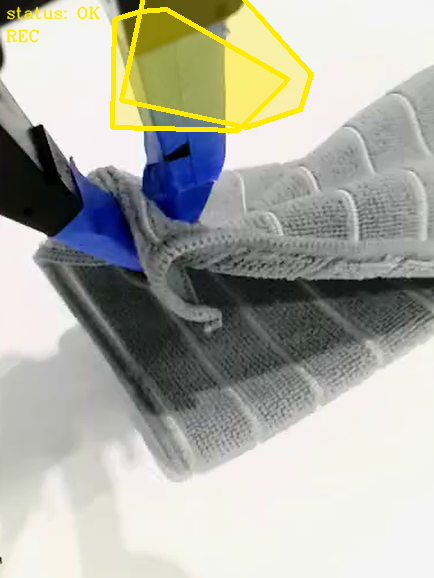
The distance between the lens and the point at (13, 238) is 24 cm.
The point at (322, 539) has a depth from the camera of 17 cm.
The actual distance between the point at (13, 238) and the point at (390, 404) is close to 18 cm.
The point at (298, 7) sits 28 cm from the camera.
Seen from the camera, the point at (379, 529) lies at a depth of 17 cm.
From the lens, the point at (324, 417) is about 19 cm away.
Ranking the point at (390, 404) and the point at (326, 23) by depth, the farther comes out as the point at (326, 23).
